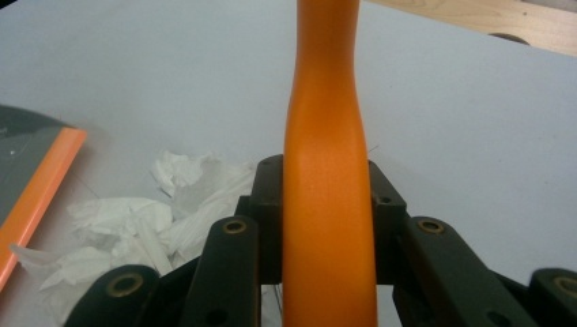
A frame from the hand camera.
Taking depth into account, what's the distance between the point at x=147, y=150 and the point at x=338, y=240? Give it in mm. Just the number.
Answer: 198
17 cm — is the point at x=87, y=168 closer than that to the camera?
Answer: nope
